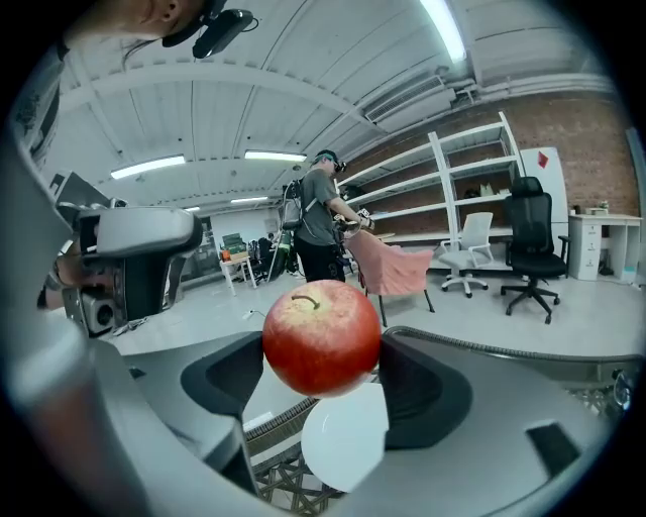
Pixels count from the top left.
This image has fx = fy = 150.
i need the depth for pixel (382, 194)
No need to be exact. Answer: 236cm
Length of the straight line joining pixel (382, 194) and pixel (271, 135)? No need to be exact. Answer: 215cm
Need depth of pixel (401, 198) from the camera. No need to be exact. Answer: 247cm
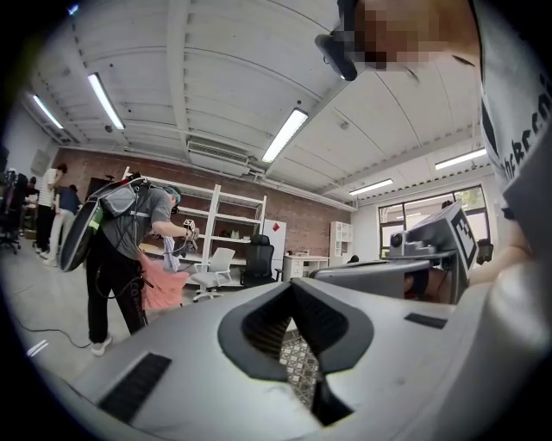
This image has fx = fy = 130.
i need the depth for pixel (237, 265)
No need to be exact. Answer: 252cm
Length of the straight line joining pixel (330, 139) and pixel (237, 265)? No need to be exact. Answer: 298cm
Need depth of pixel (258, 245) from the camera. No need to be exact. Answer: 214cm
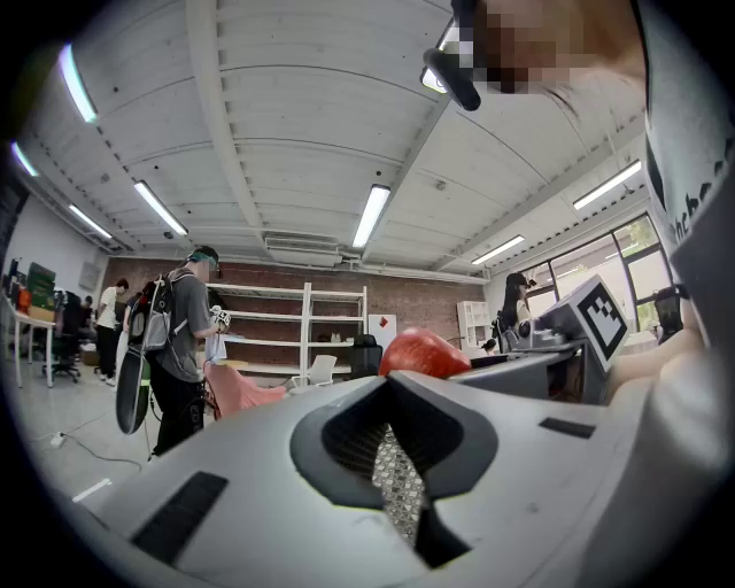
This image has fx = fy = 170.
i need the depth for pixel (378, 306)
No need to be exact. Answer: 356cm
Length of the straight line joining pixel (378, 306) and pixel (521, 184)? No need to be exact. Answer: 316cm
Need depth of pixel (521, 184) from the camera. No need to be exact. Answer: 160cm
